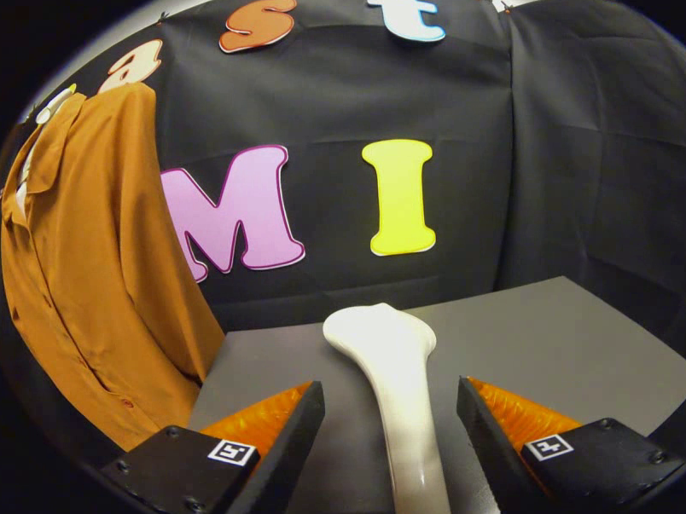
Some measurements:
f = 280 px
### depth from camera for the spot at (551,177)
59.7 cm

### Depth check: which is nearer the camera, the black cloth wall seen at (606,164) or the white garment steamer seen at (401,395)?
The white garment steamer

### I want to know how far the grey table seen at (572,343) is from the camera.
20.0 cm

### Is the gap between the camera and the spot at (379,168) smaller than 100 cm? True or false?
True

